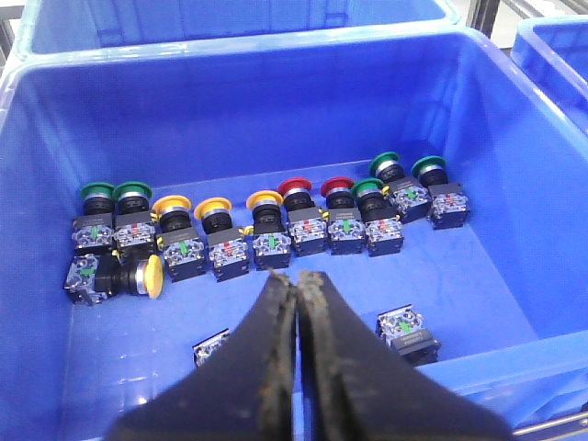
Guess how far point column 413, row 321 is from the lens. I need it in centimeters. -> 37.6 centimeters
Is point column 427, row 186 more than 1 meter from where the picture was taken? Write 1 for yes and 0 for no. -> 0
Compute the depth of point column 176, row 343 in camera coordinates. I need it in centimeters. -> 38.6 centimeters
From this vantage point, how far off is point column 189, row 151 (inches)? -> 18.5 inches
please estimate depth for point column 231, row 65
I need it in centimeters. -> 40.8 centimeters
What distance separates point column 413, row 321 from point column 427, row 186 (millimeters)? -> 166 millimeters
